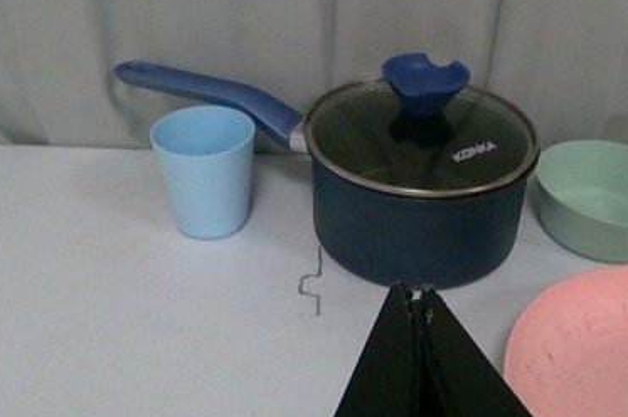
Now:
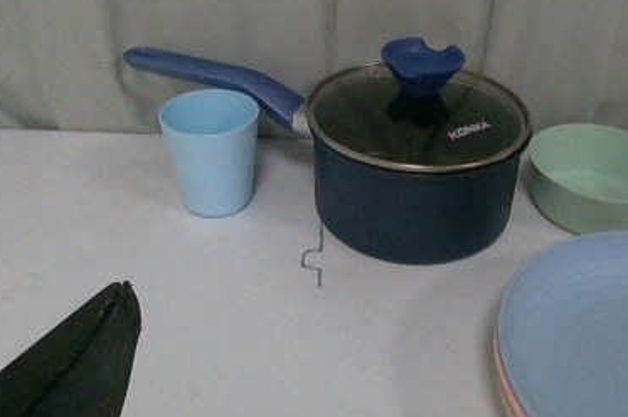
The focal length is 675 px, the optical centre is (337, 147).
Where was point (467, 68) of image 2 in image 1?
[471, 83]
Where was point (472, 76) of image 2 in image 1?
[476, 91]
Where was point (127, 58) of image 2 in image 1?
[118, 72]
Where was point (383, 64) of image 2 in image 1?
[383, 80]
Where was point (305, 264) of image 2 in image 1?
[303, 291]
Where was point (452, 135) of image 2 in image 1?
[456, 157]
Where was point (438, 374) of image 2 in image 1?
hidden
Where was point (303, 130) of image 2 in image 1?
[301, 149]
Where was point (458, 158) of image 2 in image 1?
[463, 182]
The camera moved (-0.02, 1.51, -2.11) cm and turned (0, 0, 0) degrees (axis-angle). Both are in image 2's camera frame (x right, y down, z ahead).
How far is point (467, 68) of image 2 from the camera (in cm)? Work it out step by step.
Match in image 1: (471, 83)
Lens distortion: small
Without the rotation = (471, 83) rotated by (0, 0, 0) degrees = (471, 83)
Disparity in y = 83 − 68 = 15 px
Pixels from centre = 83 − 147 = -64 px
Depth = (focal length × move down − pixels from centre × move ahead) ÷ disparity = (675 × 1.51 − (-64) × (-2.11)) ÷ 15 = (1019.25 − 135.04) ÷ 15 = 884.21 ÷ 15 = 58.9 cm
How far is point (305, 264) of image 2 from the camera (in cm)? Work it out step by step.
Match in image 1: (303, 291)
Lens distortion: small
Without the rotation = (303, 291) rotated by (0, 0, 0) degrees = (303, 291)
Disparity in y = 291 − 264 = 27 px
Pixels from centre = 291 − 147 = 144 px
Depth = (focal length × move down − pixels from centre × move ahead) ÷ disparity = (675 × 1.51 − 144 × (-2.11)) ÷ 27 = (1019.25 − (-303.84)) ÷ 27 = 1323.09 ÷ 27 = 49.0 cm
